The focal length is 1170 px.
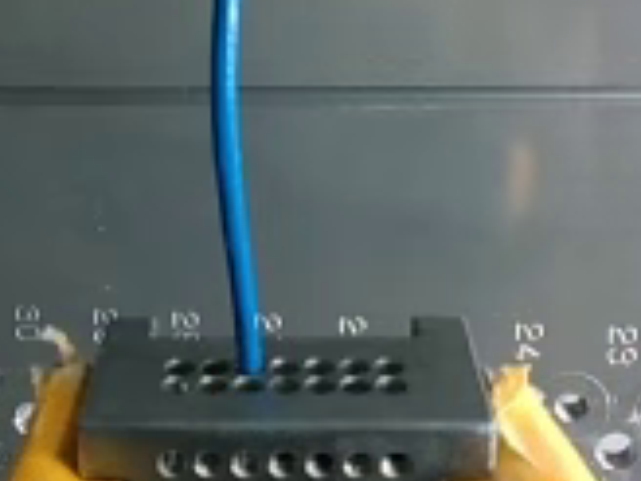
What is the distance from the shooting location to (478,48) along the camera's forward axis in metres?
0.255

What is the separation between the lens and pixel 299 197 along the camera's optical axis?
26.8 centimetres

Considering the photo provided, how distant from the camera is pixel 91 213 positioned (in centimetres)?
27.6

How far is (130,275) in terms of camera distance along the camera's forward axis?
0.911 ft

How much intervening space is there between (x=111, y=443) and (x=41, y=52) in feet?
0.562

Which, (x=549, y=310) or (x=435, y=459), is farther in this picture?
(x=549, y=310)

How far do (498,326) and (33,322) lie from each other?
0.111 metres

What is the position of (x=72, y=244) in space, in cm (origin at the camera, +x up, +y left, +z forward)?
(-0.1, 5.9, 27.8)

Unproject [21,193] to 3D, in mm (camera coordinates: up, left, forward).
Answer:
(11, 71, 277)

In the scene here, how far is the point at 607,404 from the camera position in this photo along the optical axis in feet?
0.879

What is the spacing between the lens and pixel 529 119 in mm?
257

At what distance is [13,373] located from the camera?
0.943 ft

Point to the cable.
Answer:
(224,37)

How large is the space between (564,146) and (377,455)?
0.503 ft

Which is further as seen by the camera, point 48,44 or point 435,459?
point 48,44

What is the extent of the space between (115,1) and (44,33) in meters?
0.018

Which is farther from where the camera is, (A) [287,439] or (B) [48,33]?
(B) [48,33]

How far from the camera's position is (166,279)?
10.89 inches
